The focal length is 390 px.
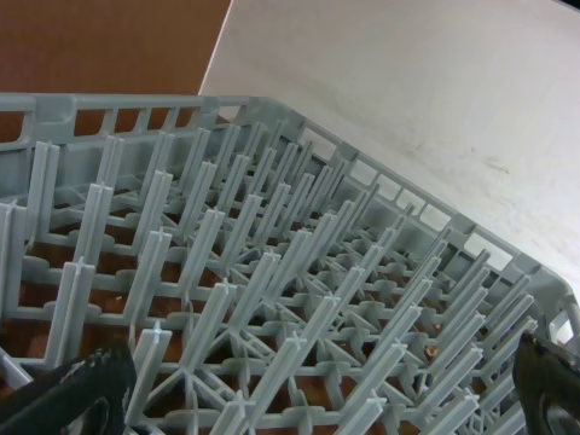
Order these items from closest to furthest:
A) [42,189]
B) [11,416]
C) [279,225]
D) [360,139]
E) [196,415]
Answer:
[11,416] < [196,415] < [42,189] < [279,225] < [360,139]

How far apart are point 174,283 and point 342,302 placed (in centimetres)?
15.7

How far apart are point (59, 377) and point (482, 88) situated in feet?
1.92

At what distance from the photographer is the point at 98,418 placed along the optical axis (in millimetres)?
87

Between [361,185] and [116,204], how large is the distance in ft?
1.07

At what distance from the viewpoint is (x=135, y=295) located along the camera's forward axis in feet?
0.92

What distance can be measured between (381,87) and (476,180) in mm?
203

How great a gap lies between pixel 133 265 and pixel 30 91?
0.32 metres

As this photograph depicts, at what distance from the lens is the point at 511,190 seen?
0.54m

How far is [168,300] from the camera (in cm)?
32.2

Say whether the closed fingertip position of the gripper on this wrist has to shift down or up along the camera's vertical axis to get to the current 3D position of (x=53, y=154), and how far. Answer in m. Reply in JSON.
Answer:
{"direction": "up", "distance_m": 0.079}

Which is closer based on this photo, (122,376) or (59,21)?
(122,376)

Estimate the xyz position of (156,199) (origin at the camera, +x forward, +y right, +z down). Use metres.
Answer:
(0.323, -0.105, -0.014)

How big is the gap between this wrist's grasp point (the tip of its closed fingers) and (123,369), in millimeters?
47

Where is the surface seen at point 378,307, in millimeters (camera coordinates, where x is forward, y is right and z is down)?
(404, 93, 94)

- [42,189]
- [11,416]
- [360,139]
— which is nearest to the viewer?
[11,416]

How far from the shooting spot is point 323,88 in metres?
0.65

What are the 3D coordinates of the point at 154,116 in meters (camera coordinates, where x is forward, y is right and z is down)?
(0.451, -0.150, -0.112)

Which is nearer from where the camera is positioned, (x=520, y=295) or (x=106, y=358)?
(x=106, y=358)

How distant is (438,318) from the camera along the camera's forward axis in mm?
439

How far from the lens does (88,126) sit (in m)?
0.38

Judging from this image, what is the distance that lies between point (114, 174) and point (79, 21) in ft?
0.91

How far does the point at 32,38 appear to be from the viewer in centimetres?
48.0

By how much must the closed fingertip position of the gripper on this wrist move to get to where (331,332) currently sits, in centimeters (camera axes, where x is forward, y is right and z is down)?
(25.7, 3.0, 7.0)

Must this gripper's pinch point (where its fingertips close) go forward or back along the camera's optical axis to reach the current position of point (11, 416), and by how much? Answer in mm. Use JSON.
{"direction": "back", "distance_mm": 30}

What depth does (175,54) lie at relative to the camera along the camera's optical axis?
0.67 meters

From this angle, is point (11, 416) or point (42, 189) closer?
point (11, 416)
